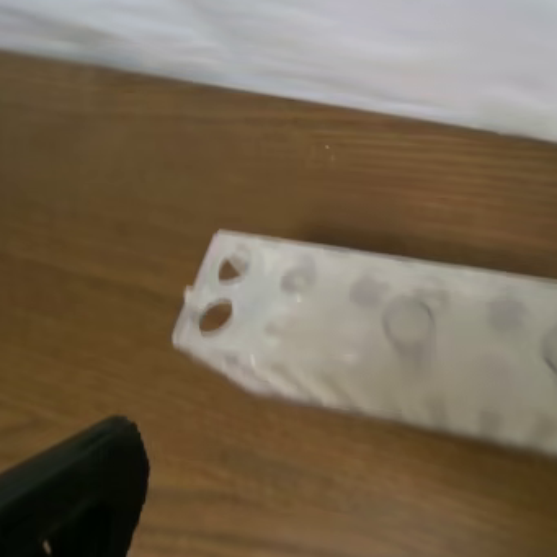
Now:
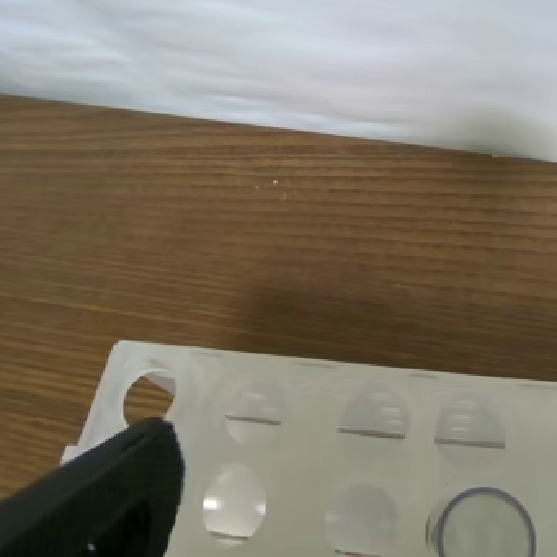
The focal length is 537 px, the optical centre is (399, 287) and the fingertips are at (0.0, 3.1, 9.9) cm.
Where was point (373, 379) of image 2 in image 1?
[373, 264]
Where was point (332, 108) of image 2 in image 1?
[375, 92]
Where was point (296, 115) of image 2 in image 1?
[347, 95]
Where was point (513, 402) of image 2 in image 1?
[457, 282]
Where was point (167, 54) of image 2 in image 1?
[250, 46]
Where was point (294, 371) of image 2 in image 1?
[323, 255]
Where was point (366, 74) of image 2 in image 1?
[400, 66]
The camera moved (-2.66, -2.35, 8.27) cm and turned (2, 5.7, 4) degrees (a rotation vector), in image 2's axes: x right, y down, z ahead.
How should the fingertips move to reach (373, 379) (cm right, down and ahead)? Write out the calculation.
Same point in image 1: (373, 264)
Lens distortion: small
With the camera's turn undone = (373, 264) rotated by (-2, -5.7, -4) degrees = (318, 286)
Disparity in y = 286 - 379 = -93 px
Pixels from centre = 286 - 287 = -1 px
Depth = (focal length * move down - pixels from centre * move ahead) / disparity = (537 * (-2.35) - (-1) * 8.27) / (-93) = (-1261.95 - (-8.27)) / (-93) = -1253.68 / (-93) = 13.5 cm
Right of the camera = (x - centre x) * depth / focal length = (373 - 399) * 13.5 / 537 = -0.7 cm
Down from the camera = (y - centre y) * depth / focal length = (379 - 287) * 13.5 / 537 = 2.3 cm
From the fingertips = (right, down, depth) - fingertips = (-0.7, 2.3, 13.5) - (0.0, 3.1, 9.9) = (-0.7, -0.8, 3.6) cm
If I closed now, would that point be between the fingertips? no
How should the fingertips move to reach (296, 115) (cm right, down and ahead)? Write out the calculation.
Same point in image 1: (347, 95)
Lens distortion: small
With the camera's turn undone = (347, 95) rotated by (-2, -5.7, -4) degrees = (281, 119)
Disparity in x = 281 - 296 = -15 px
Pixels from centre = 281 - 399 = -118 px
Depth = (focal length * move right - pixels from centre * move ahead) / disparity = (537 * (-2.66) - (-118) * 8.27) / (-15) = (-1428.42 - (-975.86)) / (-15) = -452.56 / (-15) = 30.2 cm
Right of the camera = (x - centre x) * depth / focal length = (296 - 399) * 30.2 / 537 = -5.8 cm
Down from the camera = (y - centre y) * depth / focal length = (115 - 287) * 30.2 / 537 = -9.7 cm
From the fingertips = (right, down, depth) - fingertips = (-5.8, -9.7, 30.2) - (0.0, 3.1, 9.9) = (-5.8, -12.8, 20.3) cm
If I closed now, would that point be between the fingertips? no
